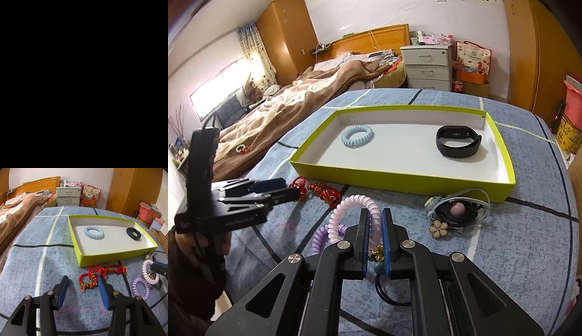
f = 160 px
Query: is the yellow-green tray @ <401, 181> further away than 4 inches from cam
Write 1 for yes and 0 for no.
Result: 1
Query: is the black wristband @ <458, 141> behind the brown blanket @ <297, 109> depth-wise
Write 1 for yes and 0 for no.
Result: 0
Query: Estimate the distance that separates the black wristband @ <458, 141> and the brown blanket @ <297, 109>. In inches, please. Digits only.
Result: 29.1
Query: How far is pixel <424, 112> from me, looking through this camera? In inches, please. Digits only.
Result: 9.3
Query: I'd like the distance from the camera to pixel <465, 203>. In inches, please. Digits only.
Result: 5.2
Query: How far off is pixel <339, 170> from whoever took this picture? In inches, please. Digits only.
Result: 6.8
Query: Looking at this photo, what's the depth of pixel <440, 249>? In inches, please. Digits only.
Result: 4.7
